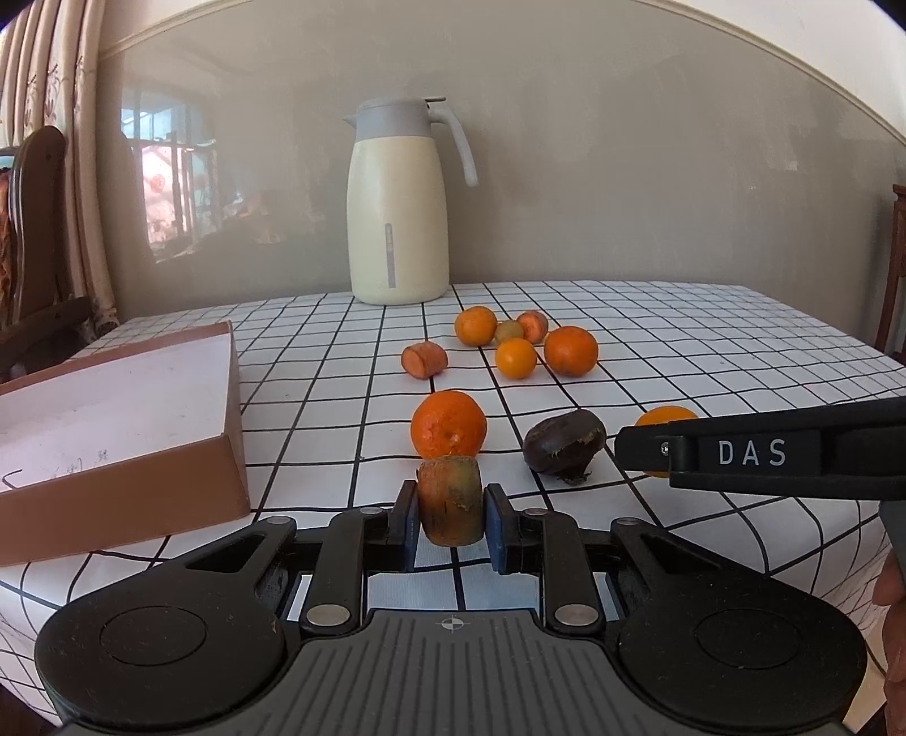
### 4 inches wide hole, the larger orange at pixel x=476, y=325 pass or not
Format: JSON
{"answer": true}

### Camera distance of the larger orange at pixel x=476, y=325 in inches? Roughly is fine. Format: JSON
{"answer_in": 14}

### Distance of the cream thermos jug at pixel x=394, y=192 from the lens in inches? Roughly is fine. Format: JSON
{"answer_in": 18}

### The cream thermos jug at pixel x=394, y=192 and the larger orange at pixel x=476, y=325: distance in inches? Roughly is fine. Format: JSON
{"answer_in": 9}

